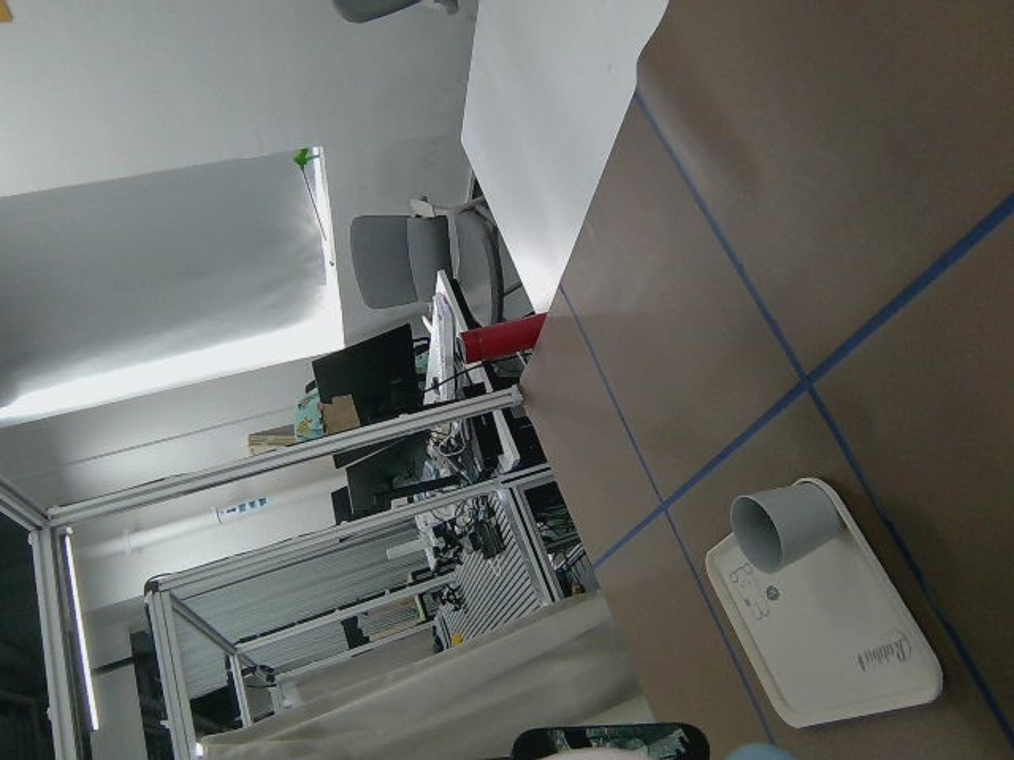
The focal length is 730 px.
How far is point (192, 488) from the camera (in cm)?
136.3
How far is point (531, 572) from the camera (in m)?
2.028
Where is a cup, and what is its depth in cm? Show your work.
Position in the image: (783, 523)
Endpoints: (739, 542), (828, 498)
Apparent size = sqrt((828 - 739)**2 + (542 - 498)**2) = 99 px
True size ~ 9.6 cm
Depth = focal length * true size / apparent size = 730 * 9.6 / 99 = 70.8 cm
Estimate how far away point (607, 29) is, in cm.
107.3
